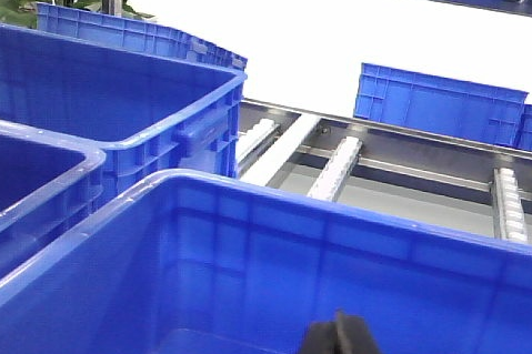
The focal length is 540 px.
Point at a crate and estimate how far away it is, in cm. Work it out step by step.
Pixel: (458, 108)
Endpoints: (359, 90), (519, 120)
Span in pixels = √((519 − 359)² + (120 − 90)²) = 163 px
Physical span ≈ 33.6 cm
Depth = focal length × physical span / span in pixels = 540 × 33.6 / 163 = 111.3 cm
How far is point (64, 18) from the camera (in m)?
1.374
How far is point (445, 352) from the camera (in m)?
0.442
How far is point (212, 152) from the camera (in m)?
0.659
